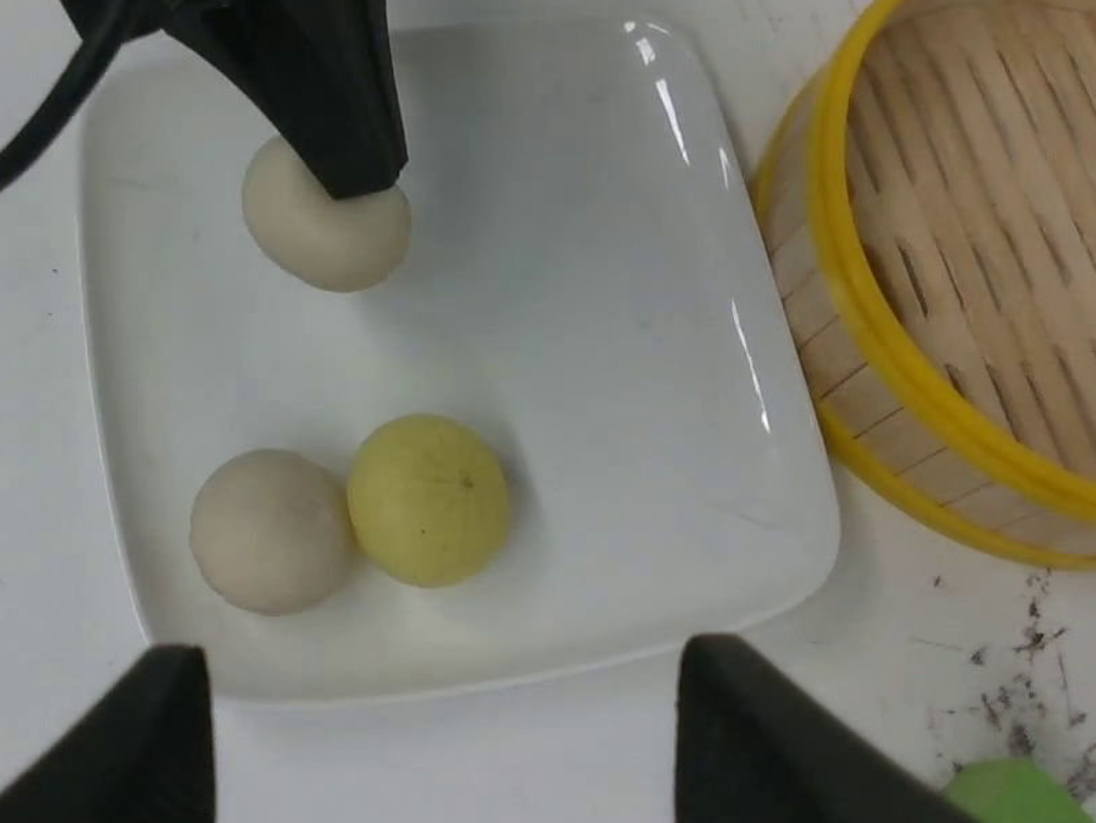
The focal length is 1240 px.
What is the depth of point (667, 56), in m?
0.480
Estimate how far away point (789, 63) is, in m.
0.503
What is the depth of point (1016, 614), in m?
0.433
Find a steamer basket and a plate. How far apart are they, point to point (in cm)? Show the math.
Steamer basket: pixel (1002, 172), depth: about 46.4 cm
Plate: pixel (570, 323), depth: about 44.8 cm
Difference in the image plane: about 17.2 cm
Depth difference = 46.4 - 44.8 = 1.6 cm
Distance = sqrt(difference in the image plane^2 + depth difference^2) = sqrt(17.2^2 + 1.6^2) = 17.3 cm
